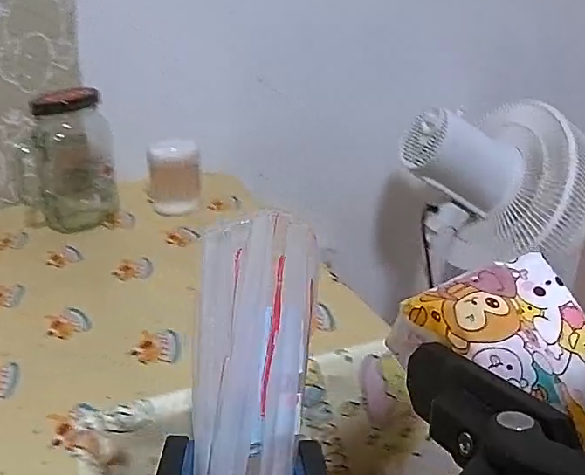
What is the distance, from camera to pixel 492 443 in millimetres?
79

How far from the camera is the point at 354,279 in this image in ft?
3.021

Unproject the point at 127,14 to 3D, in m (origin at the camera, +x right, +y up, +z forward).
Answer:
(-0.188, 0.273, 0.585)

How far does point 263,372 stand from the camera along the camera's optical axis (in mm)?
121

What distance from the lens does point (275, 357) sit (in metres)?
0.123

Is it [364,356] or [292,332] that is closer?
[292,332]

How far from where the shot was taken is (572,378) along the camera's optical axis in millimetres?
116

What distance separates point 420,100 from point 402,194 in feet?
0.526

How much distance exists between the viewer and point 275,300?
131 millimetres

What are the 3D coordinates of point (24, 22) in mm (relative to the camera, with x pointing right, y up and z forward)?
(-297, 259, 530)

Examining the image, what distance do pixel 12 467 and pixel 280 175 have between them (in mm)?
575

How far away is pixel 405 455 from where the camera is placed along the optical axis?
242 millimetres

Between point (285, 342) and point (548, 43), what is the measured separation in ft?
3.299

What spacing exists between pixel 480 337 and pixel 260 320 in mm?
53

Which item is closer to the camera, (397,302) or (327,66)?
(327,66)

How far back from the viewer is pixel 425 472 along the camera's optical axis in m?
0.237

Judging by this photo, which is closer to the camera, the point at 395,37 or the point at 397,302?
the point at 395,37

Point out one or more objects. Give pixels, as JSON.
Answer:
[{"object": "glass jar", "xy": [73, 167]}, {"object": "clear plastic packet", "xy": [254, 394]}]
